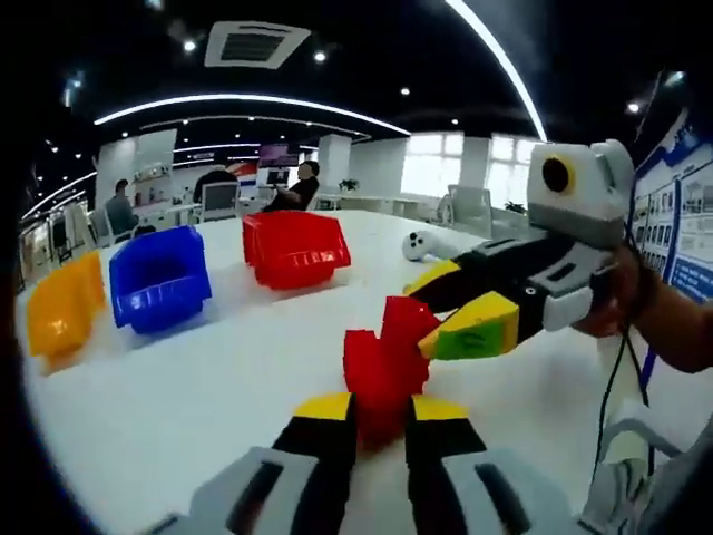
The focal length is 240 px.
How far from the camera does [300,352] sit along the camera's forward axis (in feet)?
0.572

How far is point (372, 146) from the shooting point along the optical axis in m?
5.342

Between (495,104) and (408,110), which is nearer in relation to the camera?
(495,104)

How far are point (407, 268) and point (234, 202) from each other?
2.498 metres

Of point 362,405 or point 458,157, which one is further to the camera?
point 458,157

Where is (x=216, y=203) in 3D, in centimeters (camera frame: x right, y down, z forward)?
(-165.2, -89.8, 196.3)

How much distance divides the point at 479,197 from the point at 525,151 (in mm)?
3594

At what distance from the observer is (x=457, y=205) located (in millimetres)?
1614

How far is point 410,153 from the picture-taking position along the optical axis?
4880 mm

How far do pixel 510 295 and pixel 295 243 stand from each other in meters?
0.243

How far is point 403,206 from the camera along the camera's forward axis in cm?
435.1

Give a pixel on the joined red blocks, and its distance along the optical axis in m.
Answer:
(384, 367), 0.114 m

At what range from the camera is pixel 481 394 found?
146 mm

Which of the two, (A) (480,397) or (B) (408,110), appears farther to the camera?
(B) (408,110)

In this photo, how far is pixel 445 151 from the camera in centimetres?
434.9

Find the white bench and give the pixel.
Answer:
(167, 390)

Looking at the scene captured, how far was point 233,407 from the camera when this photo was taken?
0.376 ft

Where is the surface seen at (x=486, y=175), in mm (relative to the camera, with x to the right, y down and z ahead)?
(2277, -2270, 3946)

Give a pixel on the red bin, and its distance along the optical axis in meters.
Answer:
[292,247], 0.266 meters

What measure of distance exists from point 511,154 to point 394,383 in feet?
16.701
